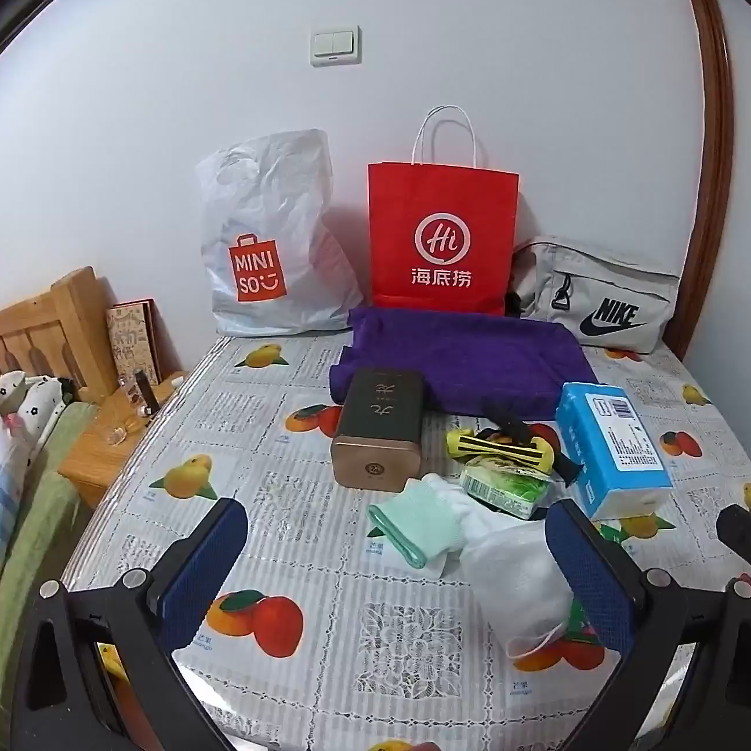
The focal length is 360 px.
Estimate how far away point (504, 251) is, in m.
0.51
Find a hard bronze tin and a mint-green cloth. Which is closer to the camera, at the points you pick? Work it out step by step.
Hard bronze tin: at (380, 427), depth ≈ 32.1 cm
Mint-green cloth: at (406, 528), depth ≈ 26.4 cm
Comparison: 26.4 < 32.1
Closer: mint-green cloth
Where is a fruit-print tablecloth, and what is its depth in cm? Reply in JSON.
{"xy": [298, 554], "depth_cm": 27.9}
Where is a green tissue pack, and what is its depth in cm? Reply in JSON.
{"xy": [504, 488], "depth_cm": 28.7}
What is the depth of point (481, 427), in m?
0.41
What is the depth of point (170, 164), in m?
0.50
